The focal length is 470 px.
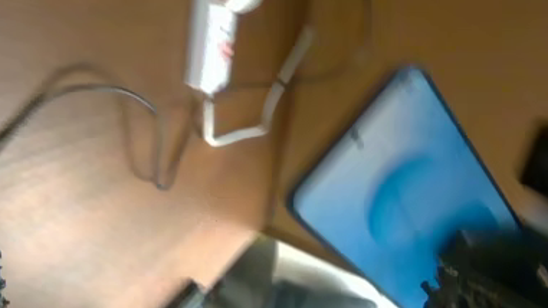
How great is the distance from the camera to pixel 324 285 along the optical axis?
2753mm

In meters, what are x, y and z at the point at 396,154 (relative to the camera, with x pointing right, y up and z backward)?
(0.047, 0.000, -0.187)

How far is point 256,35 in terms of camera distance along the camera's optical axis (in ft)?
2.280

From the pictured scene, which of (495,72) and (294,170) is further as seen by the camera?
(294,170)

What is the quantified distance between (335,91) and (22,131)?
2.121ft

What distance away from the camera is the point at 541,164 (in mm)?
289

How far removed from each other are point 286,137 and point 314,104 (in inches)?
3.76

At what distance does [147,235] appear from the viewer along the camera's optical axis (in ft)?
1.882

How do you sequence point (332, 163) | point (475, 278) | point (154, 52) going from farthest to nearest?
point (154, 52) > point (332, 163) > point (475, 278)

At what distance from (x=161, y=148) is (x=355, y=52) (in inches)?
18.15

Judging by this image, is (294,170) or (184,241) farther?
(294,170)

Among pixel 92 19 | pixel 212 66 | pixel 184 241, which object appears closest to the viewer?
pixel 92 19

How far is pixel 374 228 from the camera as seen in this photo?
197mm

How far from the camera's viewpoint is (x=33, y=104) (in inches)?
13.61

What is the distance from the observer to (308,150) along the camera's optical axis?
96.9 cm

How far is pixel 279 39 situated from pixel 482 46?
12.70 inches

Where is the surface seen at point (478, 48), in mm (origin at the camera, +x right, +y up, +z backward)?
(324, 171, -770)

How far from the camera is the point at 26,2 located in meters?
0.312

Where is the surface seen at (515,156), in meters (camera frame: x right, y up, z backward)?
(0.387, -0.002, -0.795)

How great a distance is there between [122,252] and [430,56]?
1.919ft

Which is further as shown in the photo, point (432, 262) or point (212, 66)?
point (212, 66)

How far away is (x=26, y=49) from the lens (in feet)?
1.064

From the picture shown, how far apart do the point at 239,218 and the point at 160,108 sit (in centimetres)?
39.4
